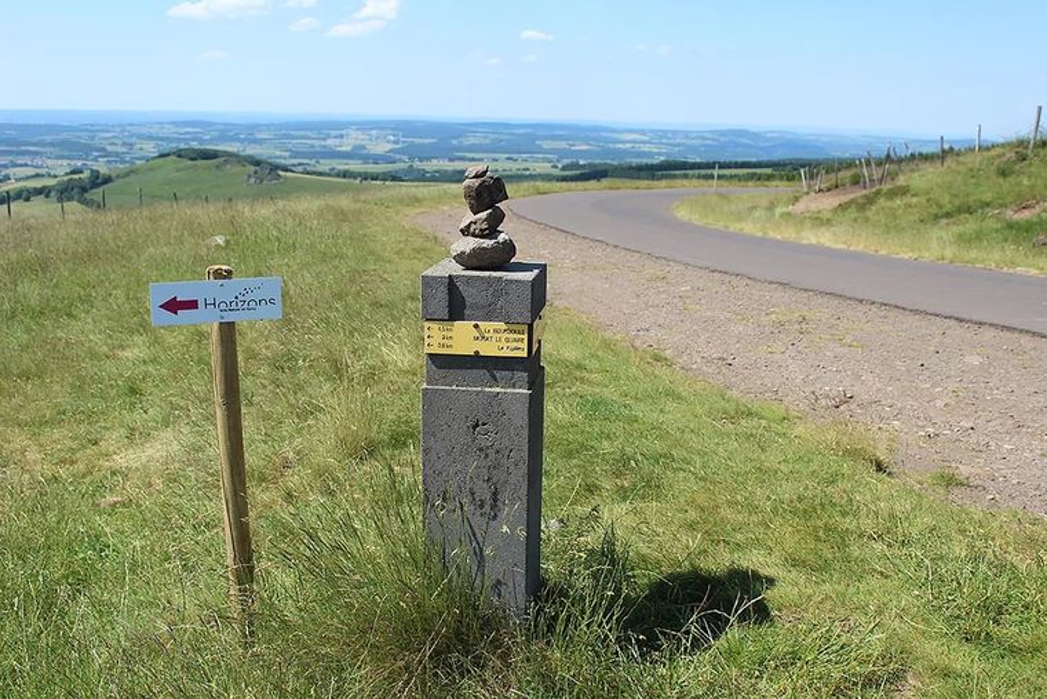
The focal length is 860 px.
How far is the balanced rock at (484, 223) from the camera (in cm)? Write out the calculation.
Edge pixels: (459, 232), (505, 216)
Physical span: about 20.5 cm
Span in pixels = sqrt((505 - 459)^2 + (232 - 216)^2) = 49 px
Distance from the camera = focal length * physical span / span in pixels = 860 * 20.5 / 49 = 359.8 cm
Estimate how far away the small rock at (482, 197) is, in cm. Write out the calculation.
Edge pixels: (464, 199), (505, 183)
Physical span: about 19.0 cm
Span in pixels = sqrt((505 - 464)^2 + (199 - 183)^2) = 44 px
Distance from the camera = focal length * physical span / span in pixels = 860 * 19.0 / 44 = 371.4 cm
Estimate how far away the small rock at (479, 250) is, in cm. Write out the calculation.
Edge pixels: (451, 257), (516, 247)
Physical span: about 26.9 cm
Span in pixels = sqrt((516 - 451)^2 + (257 - 247)^2) = 66 px
Distance from the camera = focal length * physical span / span in pixels = 860 * 26.9 / 66 = 350.5 cm
